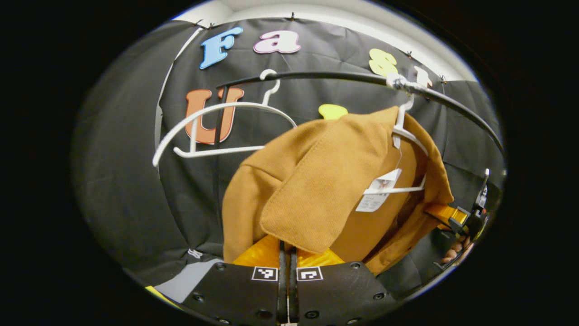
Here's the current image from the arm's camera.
what depth is the black rail at (344, 78) at
Round it.
It's about 15 centimeters away.

what depth is the spot at pixel (263, 196) at
Round it.
It's about 12 centimeters away.

what depth is the brown garment at (316, 181) at
Round it.
It's about 9 centimeters away.

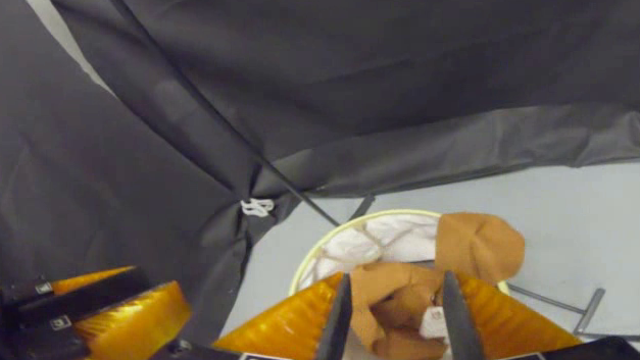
what depth is the spot at pixel (173, 162) at
Round it.
It's about 87 centimeters away.

what depth is the grey floor at (619, 243) at
Round it.
It's about 61 centimeters away.

what depth is the spot at pixel (203, 196) at
Round it.
It's about 103 centimeters away.

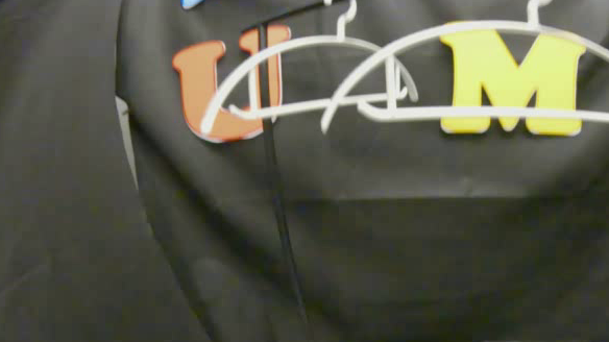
what depth is the spot at pixel (541, 132) at
Round it.
It's about 57 centimeters away.

what depth is the spot at pixel (554, 106) at
Round it.
It's about 54 centimeters away.

what depth is the spot at pixel (181, 243) at
Round it.
It's about 90 centimeters away.

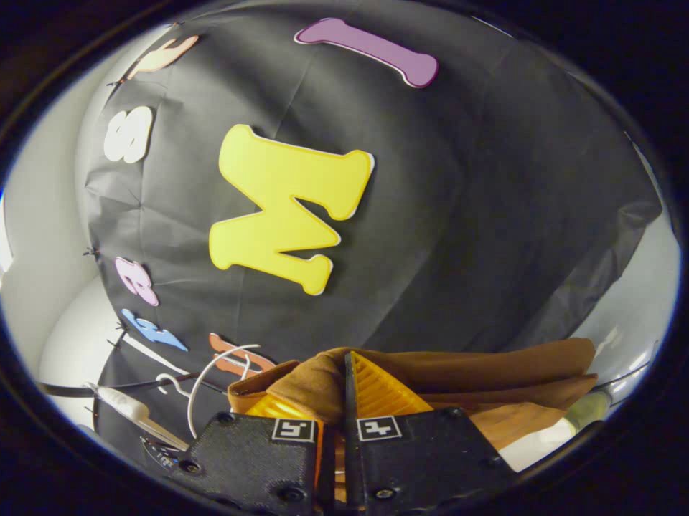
what depth is the spot at pixel (339, 91) at
Round it.
It's about 32 centimeters away.

what depth is the spot at pixel (425, 237) at
Round it.
It's about 46 centimeters away.

what depth is the spot at pixel (469, 318) at
Round it.
It's about 57 centimeters away.

